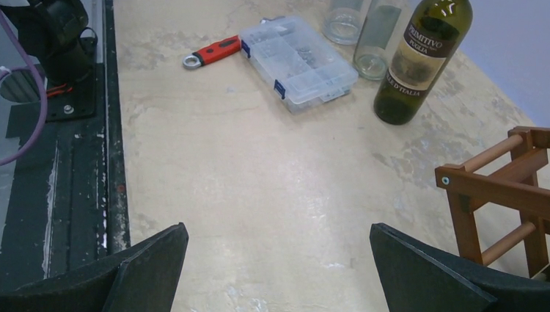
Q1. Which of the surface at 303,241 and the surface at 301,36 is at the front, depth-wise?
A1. surface at 303,241

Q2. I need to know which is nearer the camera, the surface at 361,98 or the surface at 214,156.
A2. surface at 214,156

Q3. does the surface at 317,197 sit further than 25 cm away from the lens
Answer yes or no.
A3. Yes.

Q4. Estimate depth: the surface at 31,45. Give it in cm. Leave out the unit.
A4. 43.9

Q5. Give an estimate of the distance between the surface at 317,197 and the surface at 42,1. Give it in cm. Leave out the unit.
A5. 44.4

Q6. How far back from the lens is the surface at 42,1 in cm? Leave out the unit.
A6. 41.2

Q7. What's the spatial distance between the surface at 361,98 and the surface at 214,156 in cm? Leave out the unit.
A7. 28.3

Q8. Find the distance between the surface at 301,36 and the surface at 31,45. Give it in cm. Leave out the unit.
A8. 42.9

